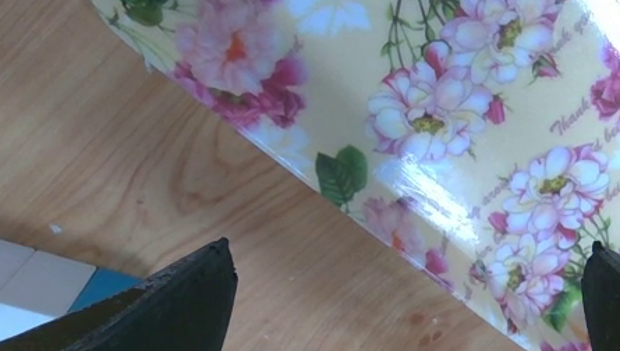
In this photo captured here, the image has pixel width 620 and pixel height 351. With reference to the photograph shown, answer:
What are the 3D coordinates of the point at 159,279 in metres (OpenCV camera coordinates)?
(-0.028, 0.020, 0.120)

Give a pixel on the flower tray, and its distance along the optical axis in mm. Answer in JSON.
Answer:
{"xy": [510, 13], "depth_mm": 180}

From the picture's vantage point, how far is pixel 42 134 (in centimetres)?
20.0

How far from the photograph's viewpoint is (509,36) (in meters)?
0.182

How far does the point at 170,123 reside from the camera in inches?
7.81

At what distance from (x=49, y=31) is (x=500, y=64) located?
0.135 m

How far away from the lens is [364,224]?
190 mm

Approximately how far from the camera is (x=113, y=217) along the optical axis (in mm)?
210

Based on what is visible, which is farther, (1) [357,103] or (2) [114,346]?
(1) [357,103]

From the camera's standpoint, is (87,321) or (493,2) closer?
(87,321)

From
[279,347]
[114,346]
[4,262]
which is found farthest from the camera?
[279,347]

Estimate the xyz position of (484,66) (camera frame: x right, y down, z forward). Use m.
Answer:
(0.055, -0.035, 0.186)

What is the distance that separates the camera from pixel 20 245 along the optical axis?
0.698ft

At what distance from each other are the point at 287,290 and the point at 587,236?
0.364 feet

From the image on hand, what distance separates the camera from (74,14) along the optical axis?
0.188 m

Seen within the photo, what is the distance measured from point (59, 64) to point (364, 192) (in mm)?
98

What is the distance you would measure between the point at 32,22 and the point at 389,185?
0.116m

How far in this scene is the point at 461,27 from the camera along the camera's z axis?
0.596 feet
